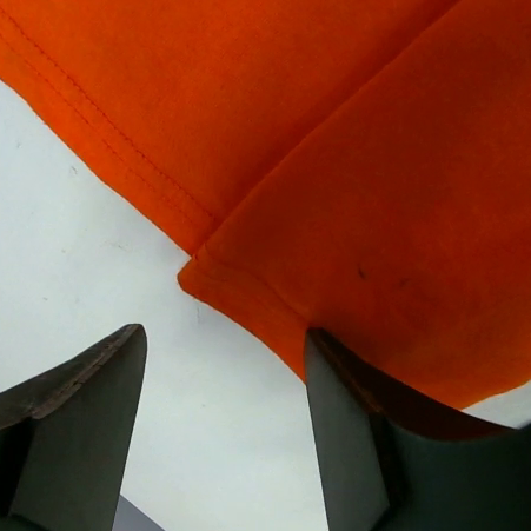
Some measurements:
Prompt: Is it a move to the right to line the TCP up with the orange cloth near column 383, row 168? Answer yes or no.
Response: Yes

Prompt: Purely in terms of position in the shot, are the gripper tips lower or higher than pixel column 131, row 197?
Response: Lower

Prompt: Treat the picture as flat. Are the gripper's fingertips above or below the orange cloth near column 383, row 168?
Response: Below

